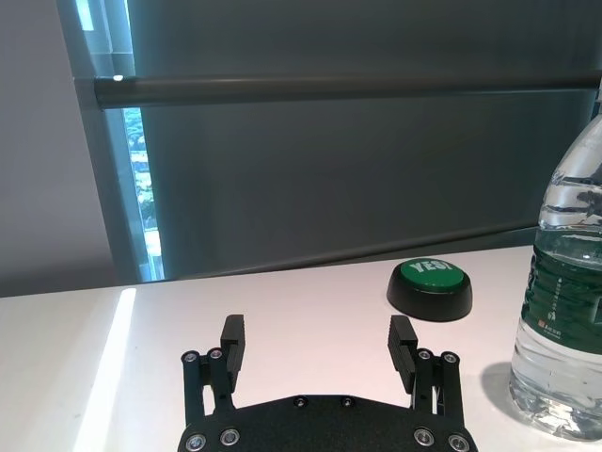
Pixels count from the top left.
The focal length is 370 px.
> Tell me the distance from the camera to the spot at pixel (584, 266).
roughly 8.1 inches
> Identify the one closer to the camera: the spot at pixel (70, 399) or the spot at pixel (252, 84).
the spot at pixel (70, 399)
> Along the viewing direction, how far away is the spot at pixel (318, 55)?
roughly 33.8 inches
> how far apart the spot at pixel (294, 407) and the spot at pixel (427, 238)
roughly 33.0 inches
